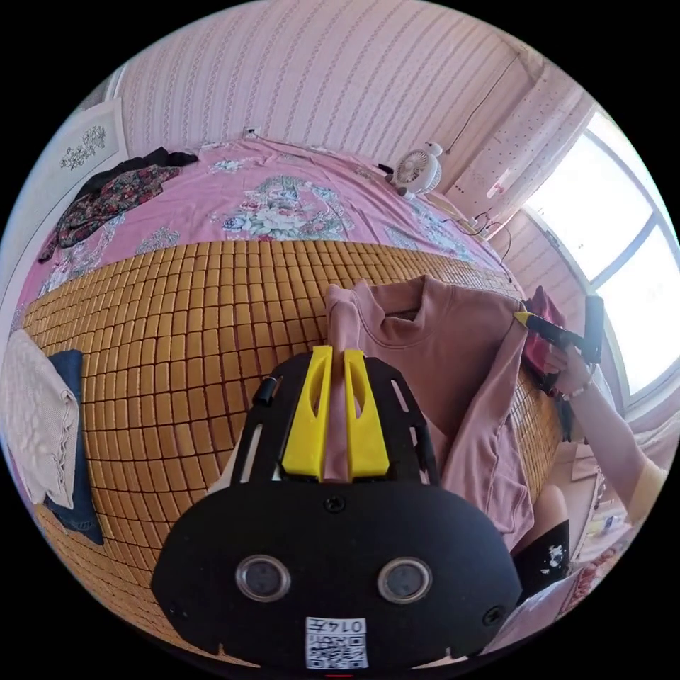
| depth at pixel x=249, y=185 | 51.0cm |
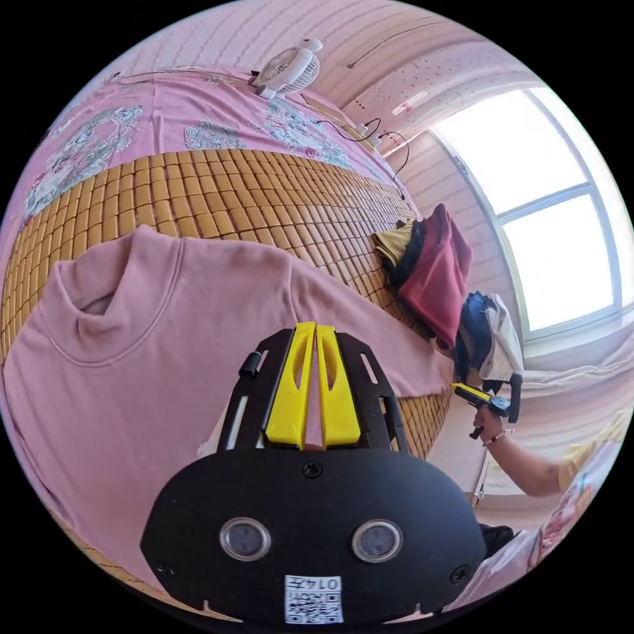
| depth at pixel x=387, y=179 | 70.7cm |
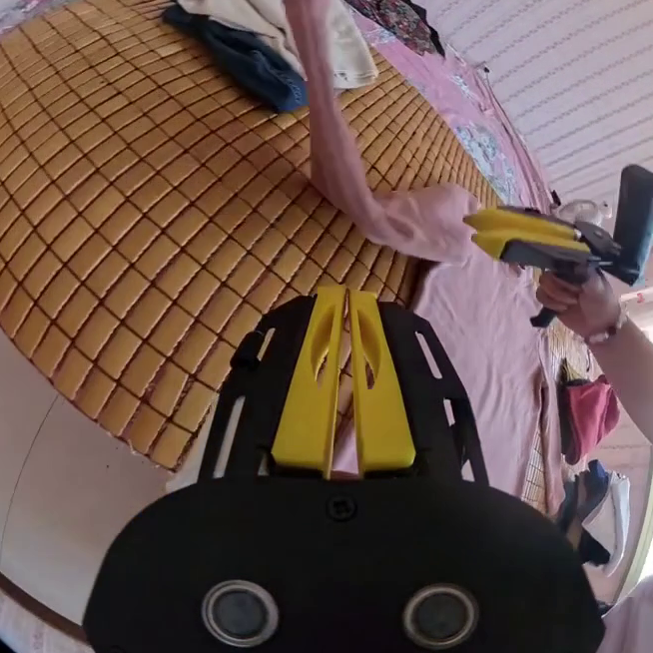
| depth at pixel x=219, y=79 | 29.0cm |
